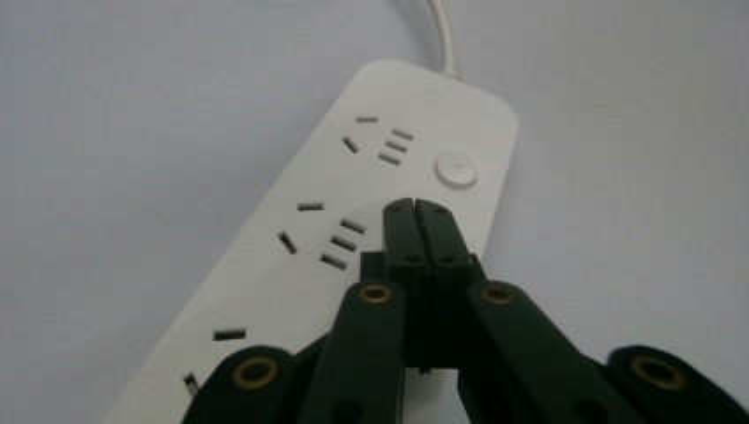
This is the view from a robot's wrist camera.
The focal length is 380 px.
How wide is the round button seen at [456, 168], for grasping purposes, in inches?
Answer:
0.5 in.
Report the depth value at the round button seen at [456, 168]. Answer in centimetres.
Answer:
12.7 cm.
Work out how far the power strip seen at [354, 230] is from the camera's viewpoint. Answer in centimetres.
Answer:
11.4 cm.
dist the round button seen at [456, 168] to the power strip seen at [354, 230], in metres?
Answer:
0.041 m.
